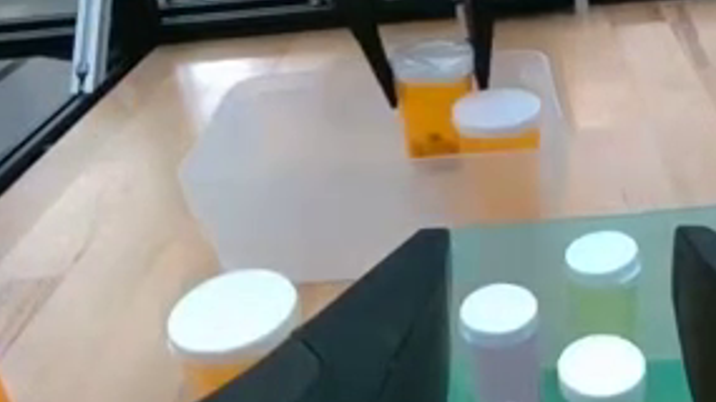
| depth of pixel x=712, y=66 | 0.550 metres |
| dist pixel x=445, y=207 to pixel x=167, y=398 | 0.144 metres |
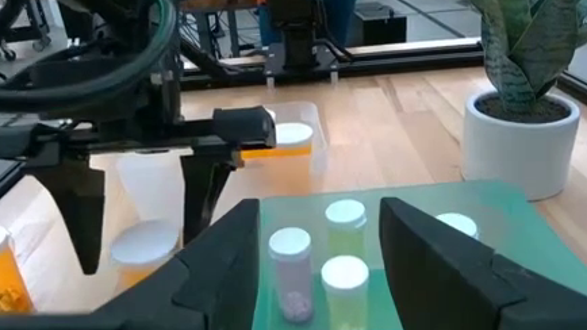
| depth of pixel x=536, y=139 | 0.364 metres |
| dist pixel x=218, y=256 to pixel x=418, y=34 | 3.170 metres |
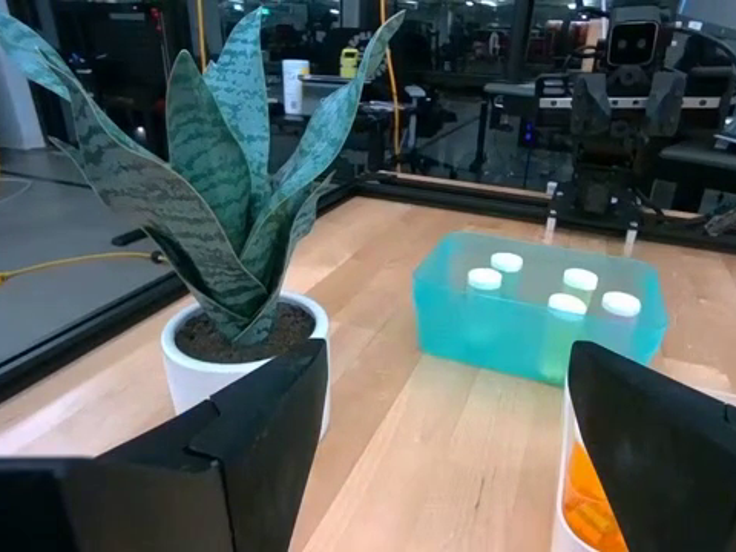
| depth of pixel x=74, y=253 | 2.788 metres |
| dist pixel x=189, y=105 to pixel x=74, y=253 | 2.967 metres |
